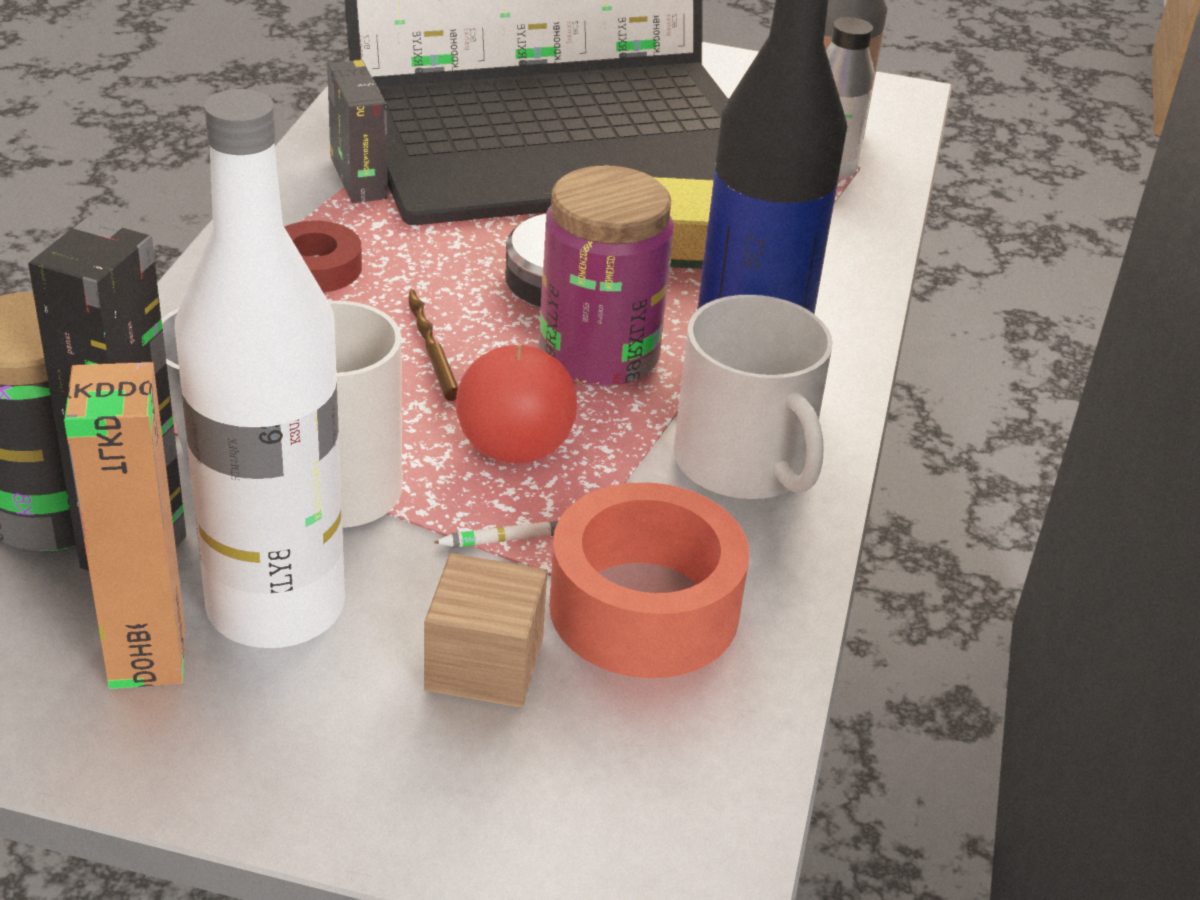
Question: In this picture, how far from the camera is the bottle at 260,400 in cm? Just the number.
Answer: 80

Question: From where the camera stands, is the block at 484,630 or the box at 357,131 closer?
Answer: block

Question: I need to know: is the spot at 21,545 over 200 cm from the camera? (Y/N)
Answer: N

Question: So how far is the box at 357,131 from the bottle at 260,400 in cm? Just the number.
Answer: 48

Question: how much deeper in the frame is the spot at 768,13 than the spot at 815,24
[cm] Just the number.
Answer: 213

